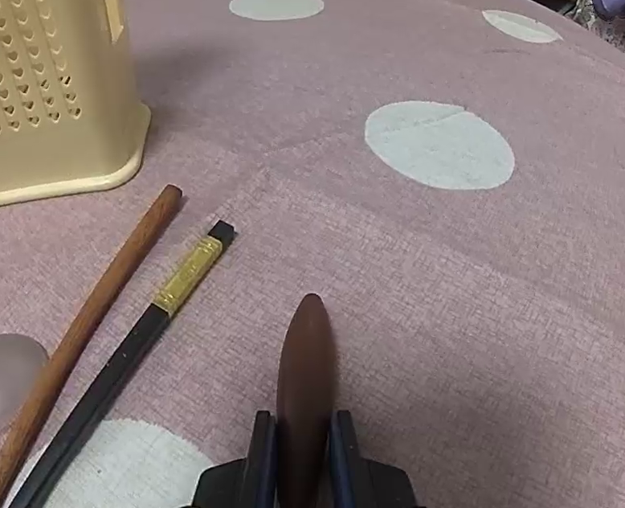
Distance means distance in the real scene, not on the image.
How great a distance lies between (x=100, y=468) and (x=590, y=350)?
0.158m

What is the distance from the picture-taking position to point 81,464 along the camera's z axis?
0.118 metres

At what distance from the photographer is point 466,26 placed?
0.320m

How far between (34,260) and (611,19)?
0.703m

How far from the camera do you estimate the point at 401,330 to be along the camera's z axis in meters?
0.151

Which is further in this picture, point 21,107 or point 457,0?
point 457,0

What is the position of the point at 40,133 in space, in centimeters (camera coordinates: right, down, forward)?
(-10.6, -5.0, 17.0)

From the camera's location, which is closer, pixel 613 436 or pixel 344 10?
pixel 613 436

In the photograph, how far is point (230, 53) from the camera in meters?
0.276

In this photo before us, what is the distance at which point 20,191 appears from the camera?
0.616 ft

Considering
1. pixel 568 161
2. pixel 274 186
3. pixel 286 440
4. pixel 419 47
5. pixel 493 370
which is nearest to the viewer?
pixel 286 440

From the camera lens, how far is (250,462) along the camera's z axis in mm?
92

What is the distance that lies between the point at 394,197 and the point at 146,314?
0.103 metres

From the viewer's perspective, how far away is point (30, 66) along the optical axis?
14.8 centimetres

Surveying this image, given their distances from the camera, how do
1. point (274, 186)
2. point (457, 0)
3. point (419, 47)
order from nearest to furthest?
point (274, 186)
point (419, 47)
point (457, 0)

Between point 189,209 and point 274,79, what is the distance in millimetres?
105

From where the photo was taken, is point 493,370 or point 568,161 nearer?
point 493,370

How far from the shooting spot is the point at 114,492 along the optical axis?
4.48 inches

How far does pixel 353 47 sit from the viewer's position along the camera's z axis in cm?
28.2

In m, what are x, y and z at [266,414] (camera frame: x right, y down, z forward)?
(-0.011, 0.039, 0.115)

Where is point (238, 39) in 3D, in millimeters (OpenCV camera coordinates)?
(-45, -136, 290)

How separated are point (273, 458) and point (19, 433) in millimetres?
79

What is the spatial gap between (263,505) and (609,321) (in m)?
0.140
